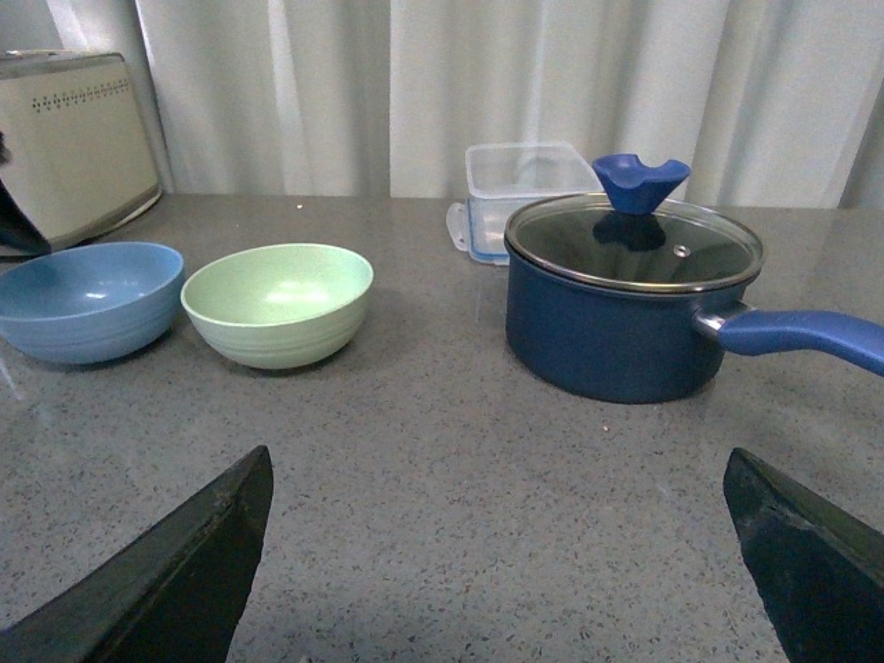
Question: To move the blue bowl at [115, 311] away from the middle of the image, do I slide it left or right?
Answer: Left.

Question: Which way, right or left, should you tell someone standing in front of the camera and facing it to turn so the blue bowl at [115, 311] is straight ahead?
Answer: Right.

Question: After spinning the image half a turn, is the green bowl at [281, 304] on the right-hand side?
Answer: Yes.

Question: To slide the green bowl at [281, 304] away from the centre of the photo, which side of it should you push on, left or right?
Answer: Right.

